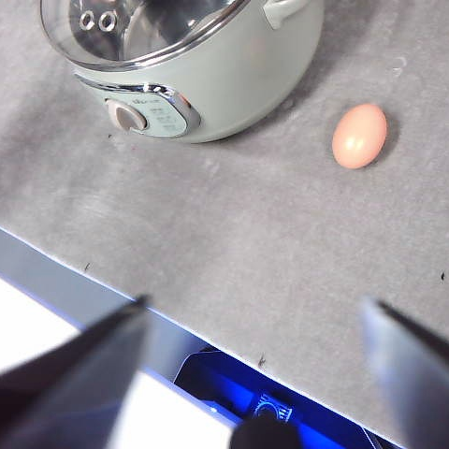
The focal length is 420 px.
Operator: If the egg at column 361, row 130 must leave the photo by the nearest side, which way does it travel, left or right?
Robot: right
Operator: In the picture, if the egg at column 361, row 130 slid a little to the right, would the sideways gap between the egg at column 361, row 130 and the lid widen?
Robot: yes
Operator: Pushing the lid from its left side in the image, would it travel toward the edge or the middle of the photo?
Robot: the middle
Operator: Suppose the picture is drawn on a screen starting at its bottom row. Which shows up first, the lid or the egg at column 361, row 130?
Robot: the egg
